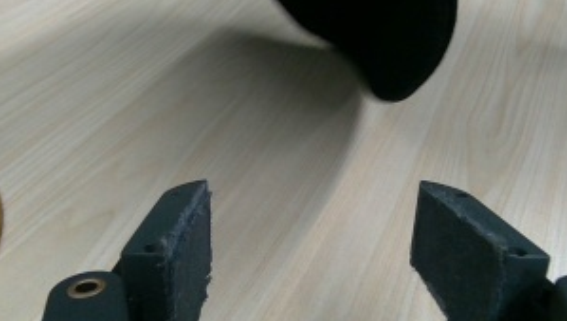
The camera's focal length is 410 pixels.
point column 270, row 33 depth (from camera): 34 centimetres
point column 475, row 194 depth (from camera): 22 centimetres
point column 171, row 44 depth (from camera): 33 centimetres
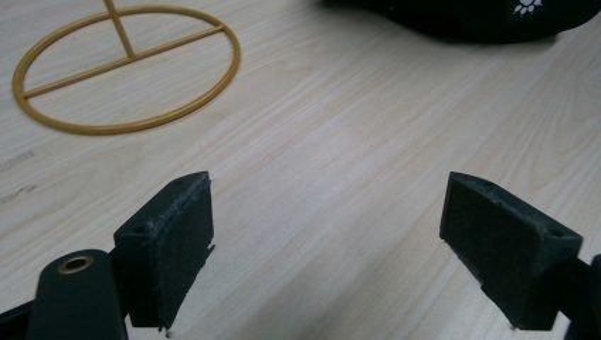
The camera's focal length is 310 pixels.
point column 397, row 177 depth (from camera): 18 centimetres
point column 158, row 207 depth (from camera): 7 centimetres
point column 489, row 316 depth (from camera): 14 centimetres
